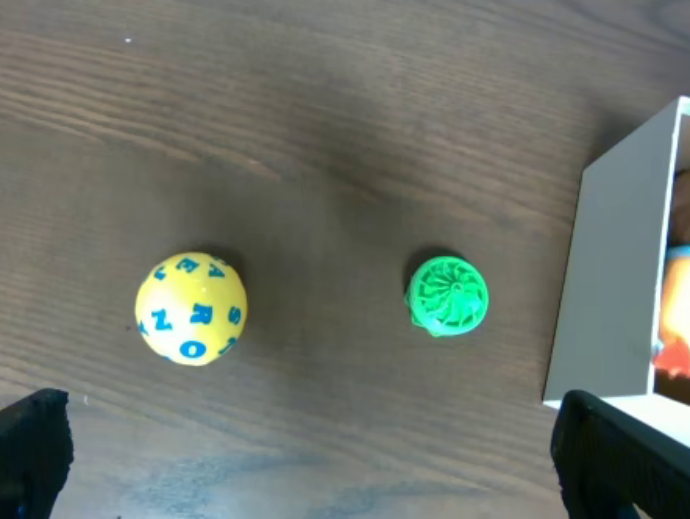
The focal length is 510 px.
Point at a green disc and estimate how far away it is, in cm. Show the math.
Pixel: (448, 291)
Edge pixels: (406, 297), (487, 297)
Span in the image = 487 - 406 = 81 px
Real span ≈ 5.2 cm
Depth = focal length × real span / span in the image = 510 × 5.2 / 81 = 32.7 cm
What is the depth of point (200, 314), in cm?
27.7
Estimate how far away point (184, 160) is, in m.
0.38
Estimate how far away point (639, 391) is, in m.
0.25
